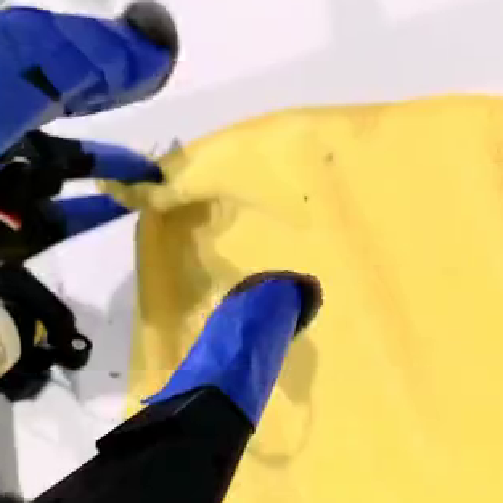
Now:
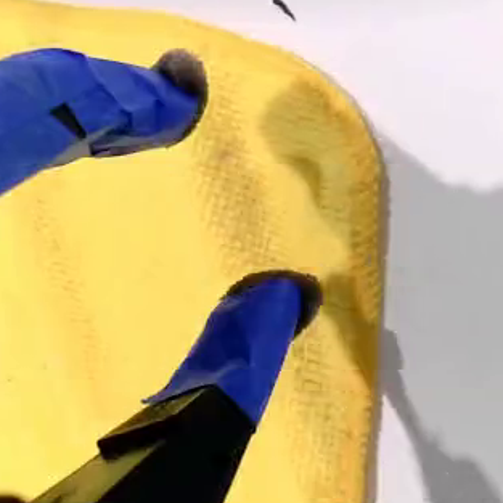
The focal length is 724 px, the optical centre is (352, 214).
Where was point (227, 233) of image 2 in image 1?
out of view
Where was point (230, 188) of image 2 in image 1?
out of view
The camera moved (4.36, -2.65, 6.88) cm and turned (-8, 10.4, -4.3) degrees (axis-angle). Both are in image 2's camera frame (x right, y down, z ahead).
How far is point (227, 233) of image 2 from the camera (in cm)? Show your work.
In image 1: out of view, so can't triangulate
Depth by eye ≈ 16.2 cm
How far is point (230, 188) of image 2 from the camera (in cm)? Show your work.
In image 1: out of view, so can't triangulate
Depth by eye ≈ 15.9 cm
